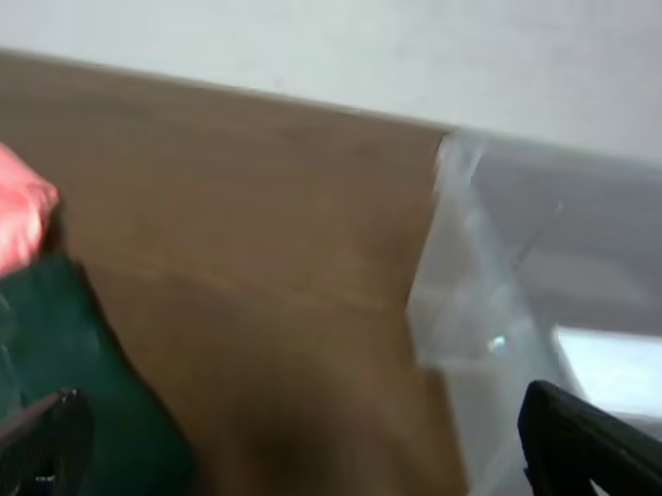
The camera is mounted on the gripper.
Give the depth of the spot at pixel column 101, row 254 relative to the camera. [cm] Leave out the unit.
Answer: 34
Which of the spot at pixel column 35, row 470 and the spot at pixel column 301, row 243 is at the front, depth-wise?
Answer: spot at pixel column 35, row 470
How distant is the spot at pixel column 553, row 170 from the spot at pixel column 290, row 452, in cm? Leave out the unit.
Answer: 25
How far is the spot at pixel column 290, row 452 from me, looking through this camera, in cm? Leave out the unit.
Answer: 26
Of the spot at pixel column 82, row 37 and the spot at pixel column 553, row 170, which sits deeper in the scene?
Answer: spot at pixel column 82, row 37
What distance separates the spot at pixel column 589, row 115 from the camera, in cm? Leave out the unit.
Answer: 59
